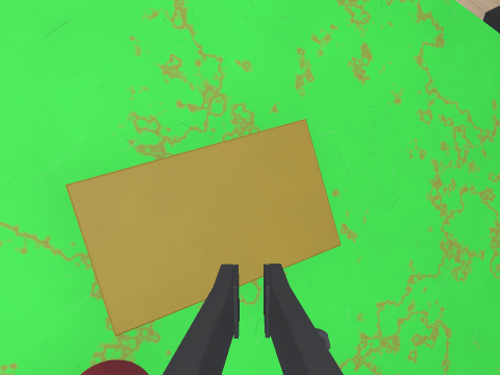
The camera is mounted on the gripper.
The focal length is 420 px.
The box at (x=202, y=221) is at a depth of 208 mm.
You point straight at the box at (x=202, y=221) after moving 24 mm left and 16 mm up.
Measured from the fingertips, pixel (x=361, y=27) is 195 mm away.
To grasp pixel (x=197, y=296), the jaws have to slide left.
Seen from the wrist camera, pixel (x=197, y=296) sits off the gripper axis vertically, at 18 mm down.
